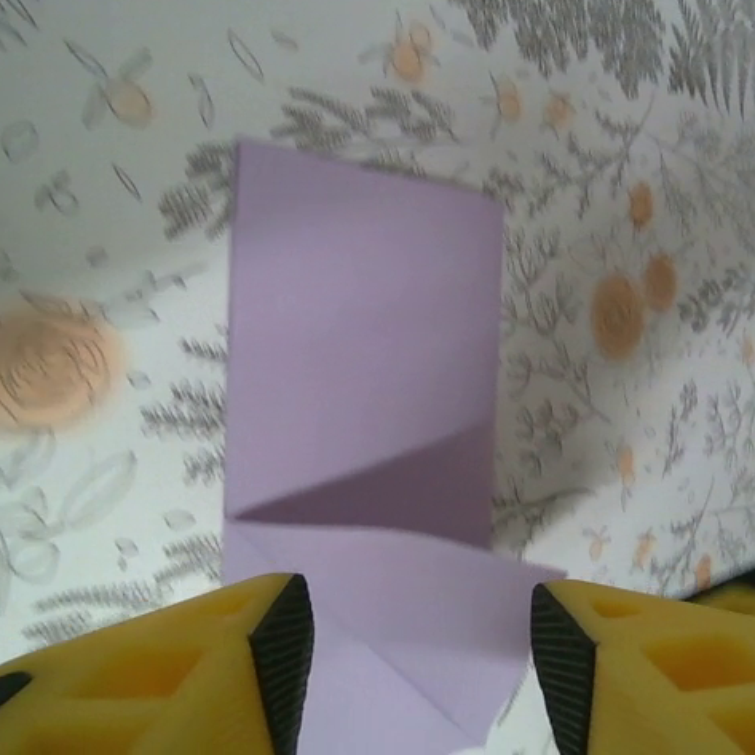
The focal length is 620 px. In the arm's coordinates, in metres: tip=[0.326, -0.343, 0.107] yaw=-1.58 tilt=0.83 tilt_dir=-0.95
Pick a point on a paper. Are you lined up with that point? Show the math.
Paper: at (367, 272)
Where the gripper would land if it went straight down: (214, 507)
Gap right in the image ≈ 0.047 m
Gap up in the image ≈ 0.065 m
Image right, in the arm's axes = (cos(yaw), sin(yaw)) = (cos(-1.58), sin(-1.58)) = (-0.009, -1.000)
Image up, in the arm's axes = (-sin(yaw), cos(yaw)) = (1.000, -0.009)
Move = gap right × image right + gap up × image up = 0.047 × (-0.009, -1.000) + 0.065 × (1.000, -0.009) = (0.065, -0.048) m
Goal = tip + move = (0.326, -0.343) + (0.065, -0.048) = (0.391, -0.391) m
Length of the move = √(0.065² + (-0.048)²) = 0.081 m
Lined up (within 0.02 m)? 0.081 ≥ 0.02, so no
